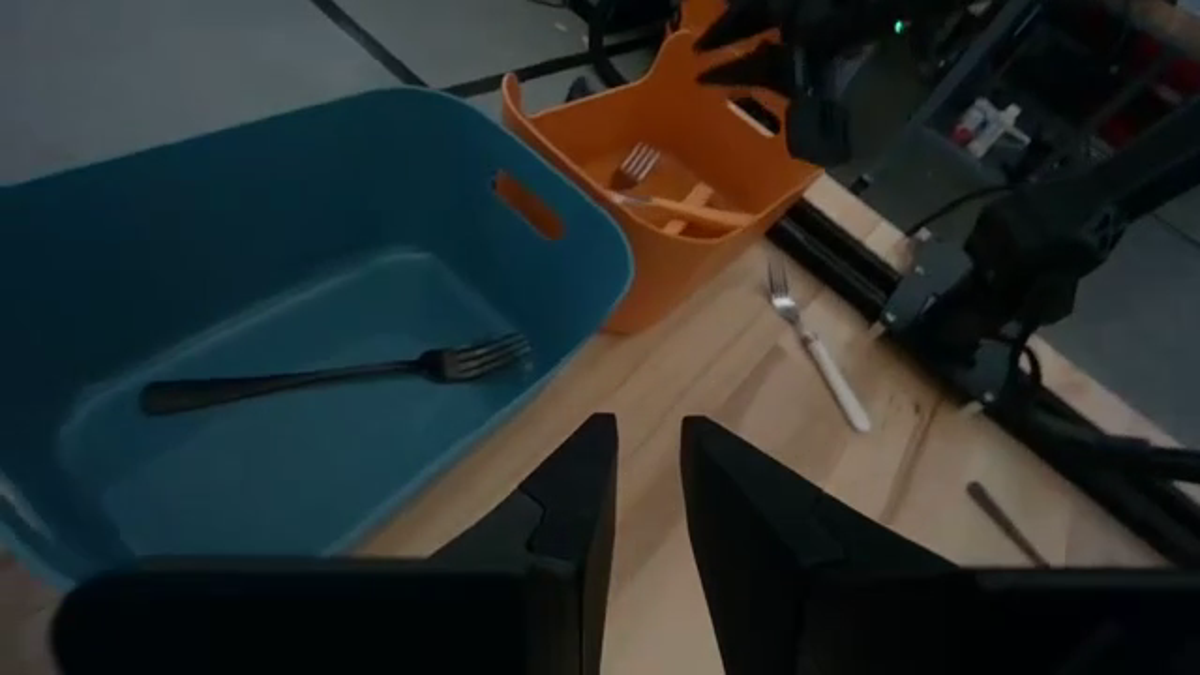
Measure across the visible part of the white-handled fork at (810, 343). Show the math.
Real span: about 17.2 cm
Edges: (769, 271), (862, 432)
Span in pixels = sqrt((862 - 769)^2 + (432 - 271)^2) = 186 px
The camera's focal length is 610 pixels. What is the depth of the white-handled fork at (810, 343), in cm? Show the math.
Depth = focal length * real span / span in pixels = 610 * 17.2 / 186 = 56.4 cm
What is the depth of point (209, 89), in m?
1.606
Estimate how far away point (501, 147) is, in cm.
36.4
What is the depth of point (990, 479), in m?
0.511
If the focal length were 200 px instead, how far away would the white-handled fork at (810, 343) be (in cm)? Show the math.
Depth = focal length * real span / span in pixels = 200 * 17.2 / 186 = 18.5 cm
